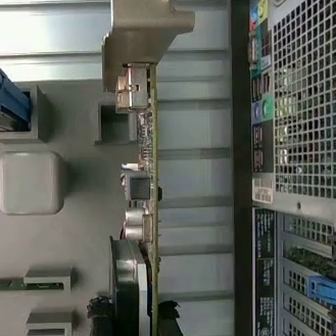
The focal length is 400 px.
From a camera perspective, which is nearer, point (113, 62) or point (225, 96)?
point (113, 62)

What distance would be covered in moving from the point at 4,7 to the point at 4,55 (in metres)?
0.038

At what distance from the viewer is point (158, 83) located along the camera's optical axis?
1.089 ft

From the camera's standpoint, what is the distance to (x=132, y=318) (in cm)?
13.4

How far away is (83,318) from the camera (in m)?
0.316

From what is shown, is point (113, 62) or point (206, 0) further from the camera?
point (206, 0)

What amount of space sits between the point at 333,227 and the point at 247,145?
0.119 m

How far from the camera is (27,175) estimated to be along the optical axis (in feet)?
0.575

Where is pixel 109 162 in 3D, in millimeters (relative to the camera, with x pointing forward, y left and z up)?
(321, 47, 4)

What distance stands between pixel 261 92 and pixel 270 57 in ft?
0.086

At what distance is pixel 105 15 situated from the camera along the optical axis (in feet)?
1.066

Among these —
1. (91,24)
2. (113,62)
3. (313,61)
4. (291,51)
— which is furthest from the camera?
(91,24)

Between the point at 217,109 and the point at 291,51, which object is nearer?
the point at 291,51

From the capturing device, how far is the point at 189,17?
12.2cm

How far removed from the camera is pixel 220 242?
0.339 m

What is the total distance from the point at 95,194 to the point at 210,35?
6.20 inches

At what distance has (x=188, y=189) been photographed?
0.335 meters

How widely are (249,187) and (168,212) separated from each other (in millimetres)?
67

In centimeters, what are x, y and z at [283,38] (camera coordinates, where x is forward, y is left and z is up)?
(27.3, -7.2, 8.2)

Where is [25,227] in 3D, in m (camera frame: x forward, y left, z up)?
(0.309, 0.114, -0.047)

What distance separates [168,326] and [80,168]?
0.678ft

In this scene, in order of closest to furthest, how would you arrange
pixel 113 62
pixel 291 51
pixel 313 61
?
1. pixel 113 62
2. pixel 313 61
3. pixel 291 51

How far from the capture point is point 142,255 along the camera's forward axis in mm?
146
